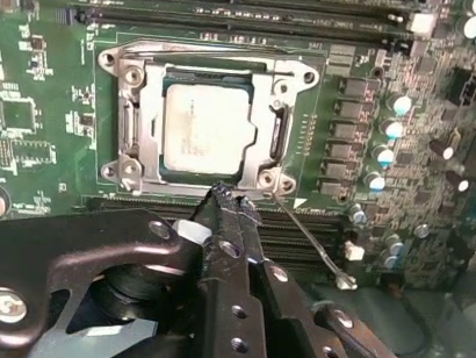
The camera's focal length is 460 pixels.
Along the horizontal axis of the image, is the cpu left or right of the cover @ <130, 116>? right
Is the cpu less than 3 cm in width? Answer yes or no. no
